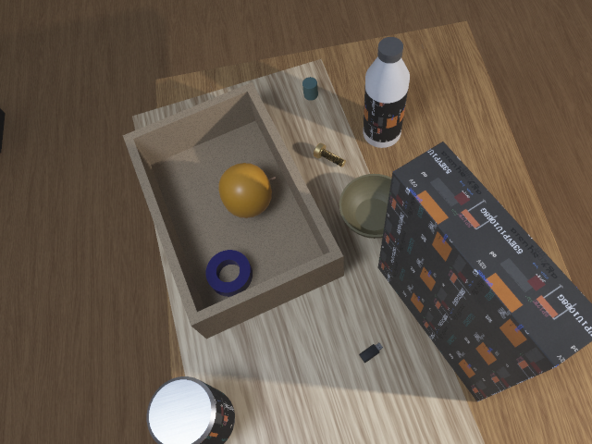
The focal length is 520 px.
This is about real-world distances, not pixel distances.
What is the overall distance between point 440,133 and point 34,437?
4.462ft

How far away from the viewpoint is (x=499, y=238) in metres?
0.432

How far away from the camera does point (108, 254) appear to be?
1.653 meters

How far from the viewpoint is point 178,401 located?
1.795 ft

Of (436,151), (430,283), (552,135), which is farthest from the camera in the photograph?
(552,135)

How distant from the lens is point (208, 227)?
0.748 metres

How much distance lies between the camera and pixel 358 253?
714 millimetres

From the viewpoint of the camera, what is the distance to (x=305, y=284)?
2.182 feet

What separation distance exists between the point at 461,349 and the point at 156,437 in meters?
0.334

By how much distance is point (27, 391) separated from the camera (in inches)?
58.93

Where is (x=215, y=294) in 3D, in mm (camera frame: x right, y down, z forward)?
(-108, 98, 705)

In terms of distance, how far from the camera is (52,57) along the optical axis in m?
2.025

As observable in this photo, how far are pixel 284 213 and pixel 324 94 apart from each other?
21.6 cm

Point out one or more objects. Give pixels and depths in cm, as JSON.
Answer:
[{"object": "bottle", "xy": [386, 94], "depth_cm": 66.6}, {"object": "can", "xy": [190, 413], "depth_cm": 54.1}, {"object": "cylinder", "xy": [310, 88], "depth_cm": 80.0}, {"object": "box", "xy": [477, 277], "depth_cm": 42.6}]

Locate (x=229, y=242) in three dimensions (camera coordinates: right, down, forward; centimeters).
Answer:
(-9.3, 2.9, 73.5)

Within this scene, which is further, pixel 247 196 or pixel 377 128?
pixel 377 128

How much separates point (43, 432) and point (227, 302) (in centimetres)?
113.7

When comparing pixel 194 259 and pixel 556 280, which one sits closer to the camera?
pixel 556 280
